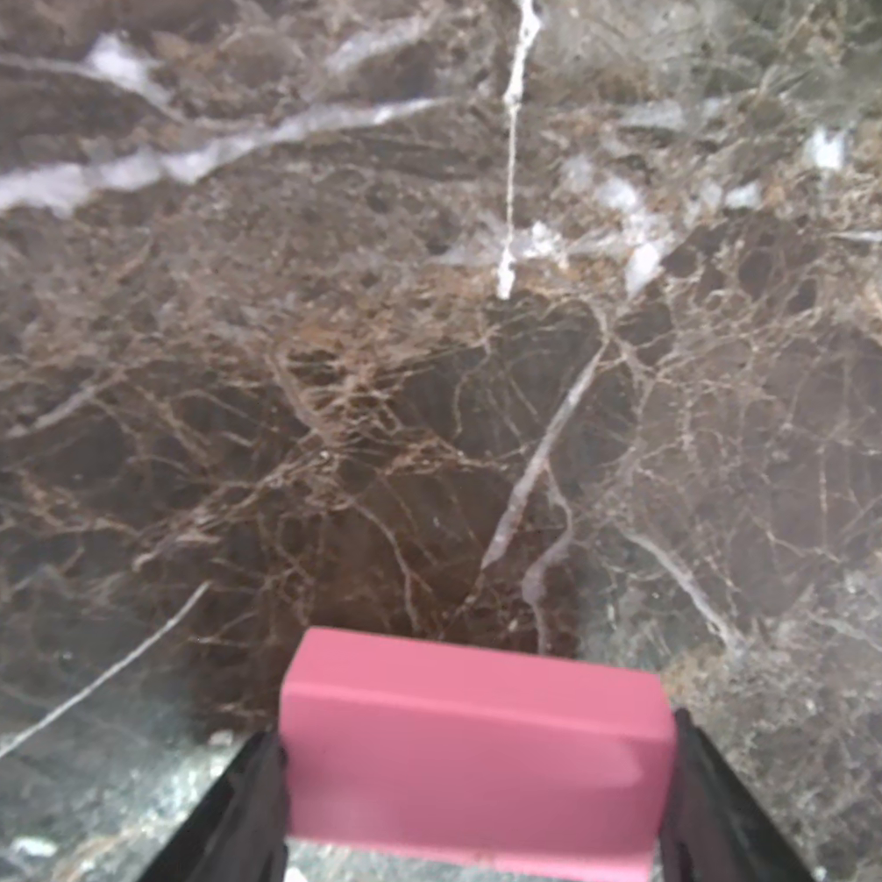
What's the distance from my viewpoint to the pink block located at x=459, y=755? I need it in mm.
87 millimetres
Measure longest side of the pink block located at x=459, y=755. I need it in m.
0.059 metres
